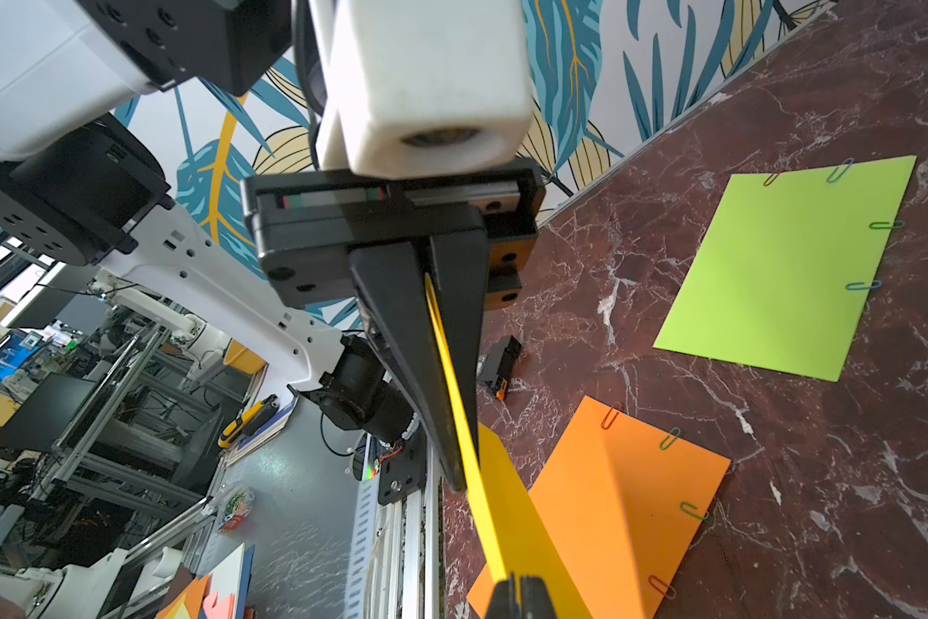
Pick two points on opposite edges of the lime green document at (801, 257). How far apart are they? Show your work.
Physical size ≈ 15.5 cm
Endpoints: (710, 225), (871, 282)
Size in pixels = √((871 − 710)² + (282 − 225)²) = 171 px
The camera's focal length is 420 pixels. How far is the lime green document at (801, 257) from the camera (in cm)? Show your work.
Distance from the camera = focal length × physical size ÷ size in pixels = 420 × 15.5 ÷ 171 = 38.1 cm
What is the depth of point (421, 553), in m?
0.447
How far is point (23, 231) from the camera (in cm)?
29.5
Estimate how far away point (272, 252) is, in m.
0.123
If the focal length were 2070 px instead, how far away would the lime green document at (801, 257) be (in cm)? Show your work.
Distance from the camera = focal length × physical size ÷ size in pixels = 2070 × 15.5 ÷ 171 = 187.6 cm
